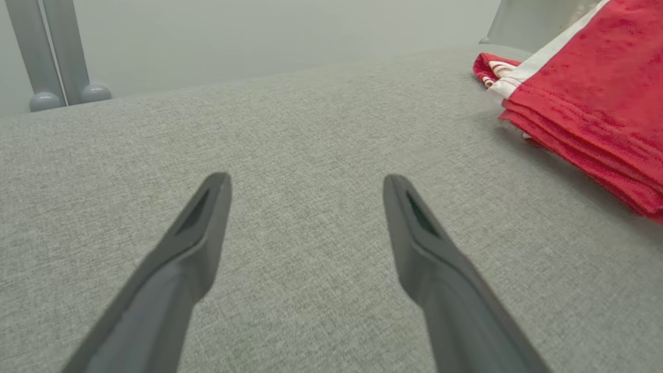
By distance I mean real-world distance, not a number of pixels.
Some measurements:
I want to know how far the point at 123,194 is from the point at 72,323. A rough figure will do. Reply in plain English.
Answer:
Just about 3 in.
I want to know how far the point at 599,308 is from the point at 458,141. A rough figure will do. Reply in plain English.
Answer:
Just about 5 in.
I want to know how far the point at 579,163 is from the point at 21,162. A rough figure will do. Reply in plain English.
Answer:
Just about 14 in.
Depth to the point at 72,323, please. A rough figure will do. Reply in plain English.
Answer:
5 in from the camera.
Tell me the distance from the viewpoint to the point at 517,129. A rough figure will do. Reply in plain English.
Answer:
It's 13 in away.
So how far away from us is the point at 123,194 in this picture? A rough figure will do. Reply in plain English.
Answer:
7 in.
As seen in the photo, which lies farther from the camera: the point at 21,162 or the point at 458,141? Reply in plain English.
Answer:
It's the point at 458,141.
